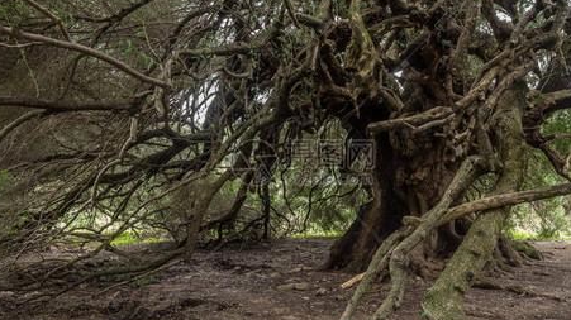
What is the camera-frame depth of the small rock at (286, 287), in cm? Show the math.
Opposite edges: (276, 288), (294, 286)
True size parallel to the image plane ≈ 20.8 cm
Apparent size = √((294 − 276)² + (288 − 286)²) = 18 px
Focal length ≈ 410 px
Distance from the camera = focal length × true size / apparent size = 410 × 20.8 / 18 = 473.8 cm
